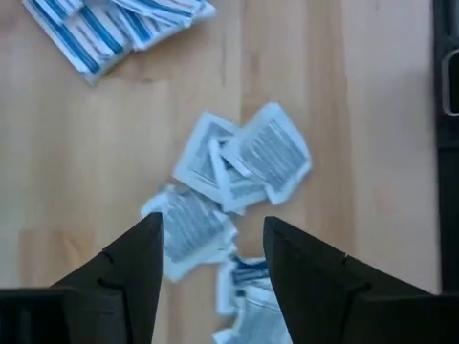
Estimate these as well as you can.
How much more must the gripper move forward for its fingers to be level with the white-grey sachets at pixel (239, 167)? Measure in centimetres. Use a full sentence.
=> Measured along the approach axis, the fingertips are short of the white-grey sachets at pixel (239, 167) by 8.4 centimetres.
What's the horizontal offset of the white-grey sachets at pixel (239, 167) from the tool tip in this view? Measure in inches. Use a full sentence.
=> The TCP must translate sideways to align with the white-grey sachets at pixel (239, 167), by 0.8 inches right.
